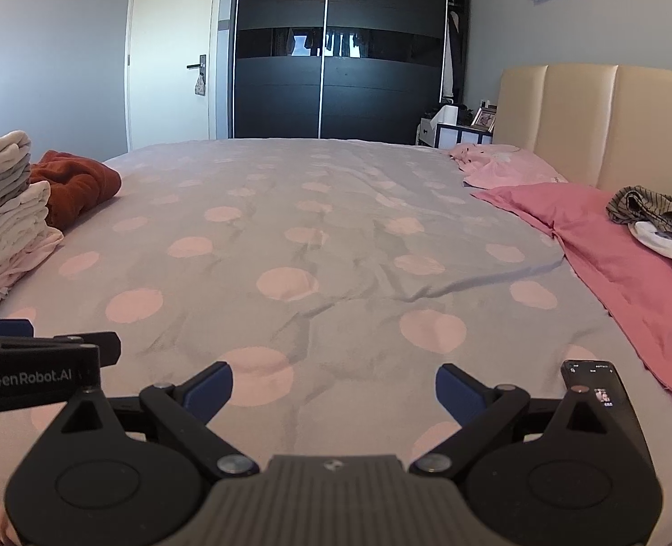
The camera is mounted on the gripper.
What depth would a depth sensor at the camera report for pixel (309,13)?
6.5 feet
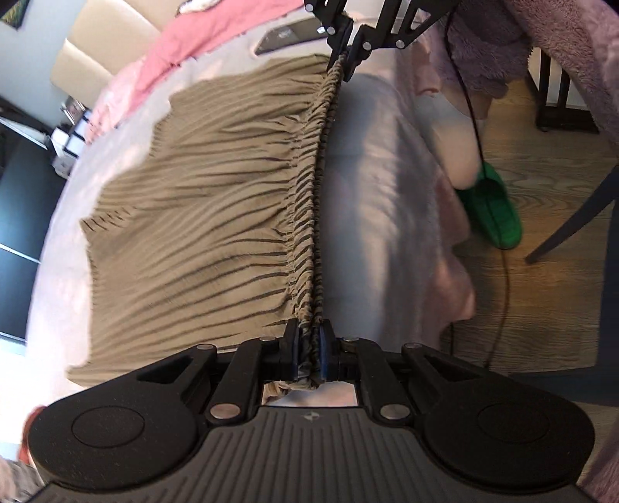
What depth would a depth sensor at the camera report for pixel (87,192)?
2.3 feet
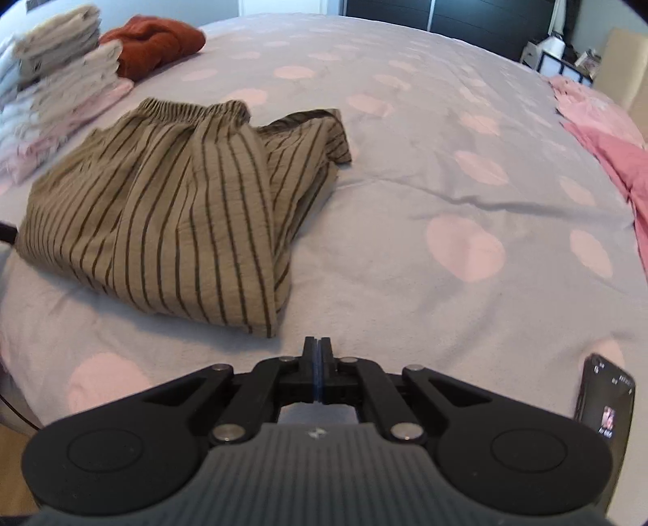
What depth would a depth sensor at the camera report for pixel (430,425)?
0.2 feet
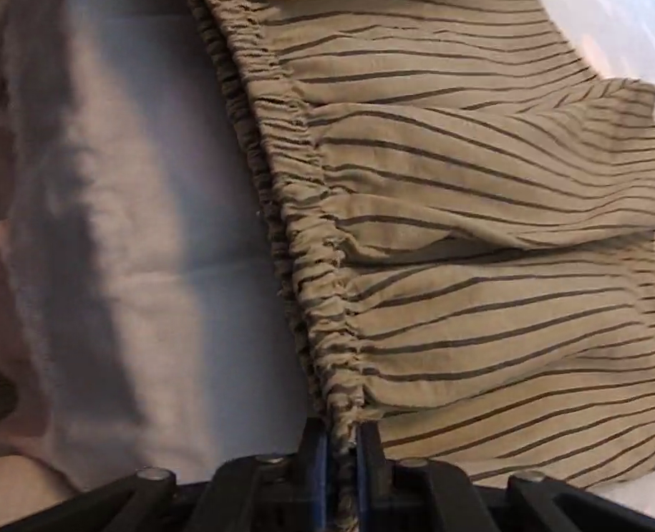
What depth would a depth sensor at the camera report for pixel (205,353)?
0.5 feet
